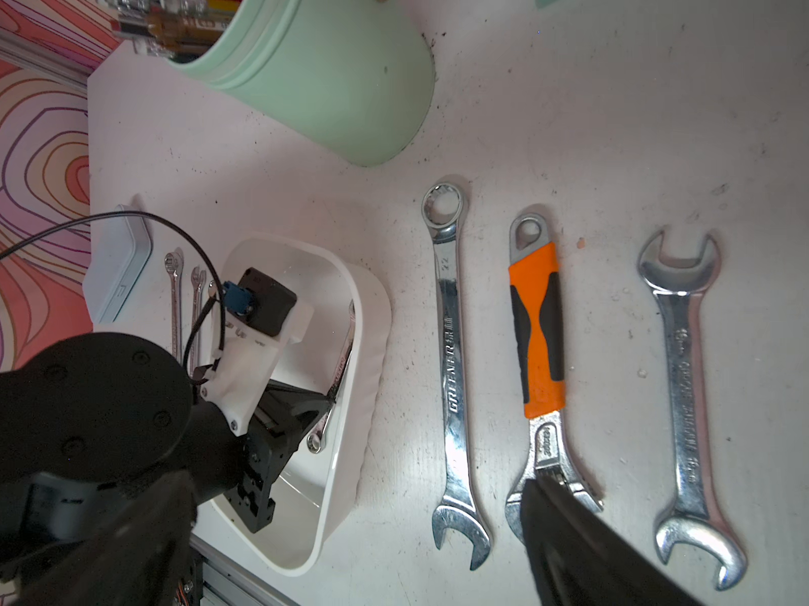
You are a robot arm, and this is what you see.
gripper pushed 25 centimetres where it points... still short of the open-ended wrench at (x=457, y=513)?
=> no
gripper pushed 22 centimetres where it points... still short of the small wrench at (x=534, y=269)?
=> no
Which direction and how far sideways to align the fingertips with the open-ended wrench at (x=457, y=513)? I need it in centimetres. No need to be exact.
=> 7 centimetres right
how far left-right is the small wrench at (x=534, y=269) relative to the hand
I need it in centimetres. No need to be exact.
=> 11 centimetres right
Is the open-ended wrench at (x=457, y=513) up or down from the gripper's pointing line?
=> down
